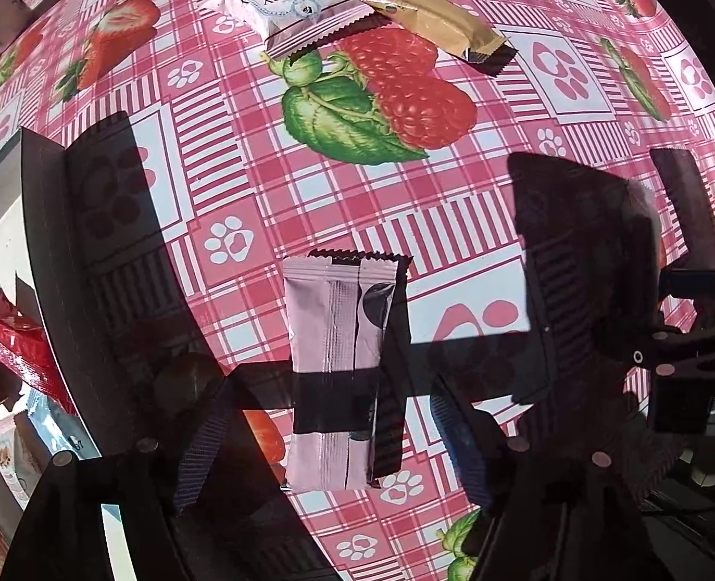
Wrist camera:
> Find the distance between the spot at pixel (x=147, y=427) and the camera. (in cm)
It's 10.8 cm away.
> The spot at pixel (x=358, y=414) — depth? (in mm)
It's about 110 mm away.
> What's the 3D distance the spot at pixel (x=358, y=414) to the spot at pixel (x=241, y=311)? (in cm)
The distance is about 5.8 cm.
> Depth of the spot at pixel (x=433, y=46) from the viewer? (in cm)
Maybe 12.3 cm.
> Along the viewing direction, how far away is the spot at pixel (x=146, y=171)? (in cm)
Approximately 11.1 cm.
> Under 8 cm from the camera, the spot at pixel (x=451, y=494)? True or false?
false
